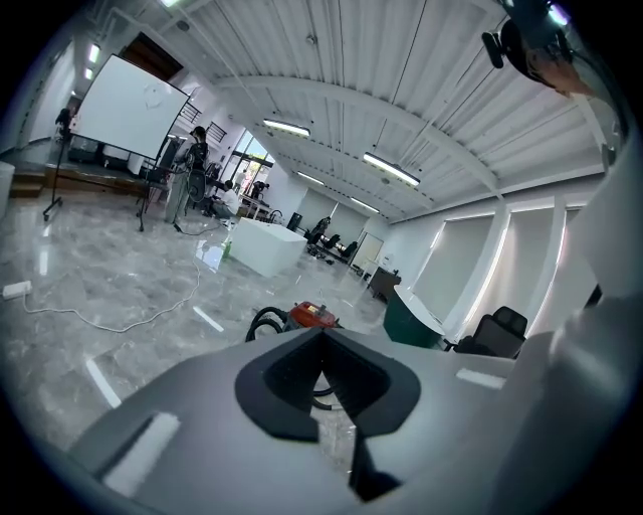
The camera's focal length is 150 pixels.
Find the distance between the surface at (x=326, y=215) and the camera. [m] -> Looks like 6.4 meters.
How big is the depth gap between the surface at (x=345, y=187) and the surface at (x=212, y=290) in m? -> Roughly 4.4 meters.
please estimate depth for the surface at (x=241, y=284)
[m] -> Its depth is about 1.5 meters.
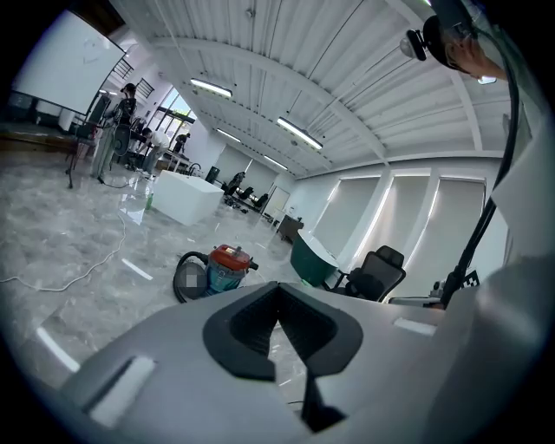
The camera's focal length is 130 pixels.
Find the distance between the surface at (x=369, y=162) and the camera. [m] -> Looks like 2.4 meters.
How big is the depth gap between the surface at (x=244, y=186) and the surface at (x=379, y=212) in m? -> Roughly 4.2 meters.
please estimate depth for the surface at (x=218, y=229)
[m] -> Its depth is about 2.3 meters.
